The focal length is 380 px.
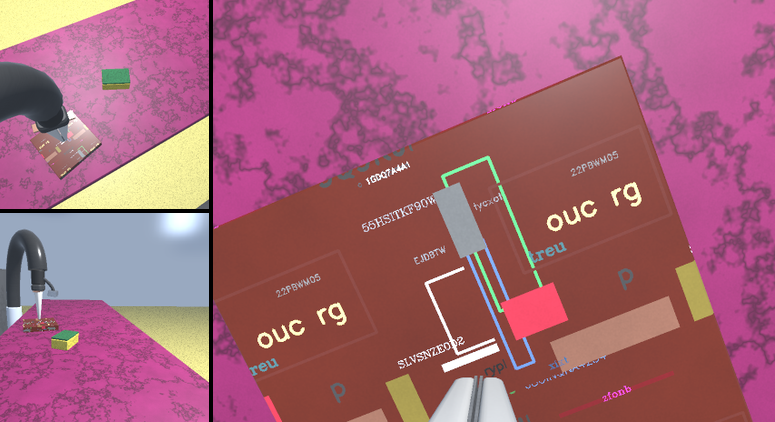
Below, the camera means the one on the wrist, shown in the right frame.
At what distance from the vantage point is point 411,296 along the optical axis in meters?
0.121

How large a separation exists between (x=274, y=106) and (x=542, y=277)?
0.362 ft

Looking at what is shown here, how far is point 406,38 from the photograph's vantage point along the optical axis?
0.436 feet

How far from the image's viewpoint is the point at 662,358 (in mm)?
123

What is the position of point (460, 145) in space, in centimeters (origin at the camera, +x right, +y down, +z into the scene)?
(-1.0, -1.9, 11.5)

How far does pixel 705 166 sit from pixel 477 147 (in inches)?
3.32

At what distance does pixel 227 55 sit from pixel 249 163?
0.124 ft

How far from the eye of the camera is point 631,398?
0.125m

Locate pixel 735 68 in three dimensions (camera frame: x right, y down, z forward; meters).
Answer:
(0.084, -0.050, 0.134)

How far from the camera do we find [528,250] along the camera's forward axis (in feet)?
0.390

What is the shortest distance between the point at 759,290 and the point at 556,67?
0.111 metres

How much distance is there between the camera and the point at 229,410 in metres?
0.150

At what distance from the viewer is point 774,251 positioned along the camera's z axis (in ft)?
0.466

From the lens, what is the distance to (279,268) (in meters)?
0.120

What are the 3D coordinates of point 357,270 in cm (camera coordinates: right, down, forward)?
(-4.2, 1.9, 12.0)

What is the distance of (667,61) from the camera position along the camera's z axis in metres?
0.134

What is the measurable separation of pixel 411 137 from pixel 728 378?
133mm

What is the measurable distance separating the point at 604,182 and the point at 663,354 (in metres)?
0.058
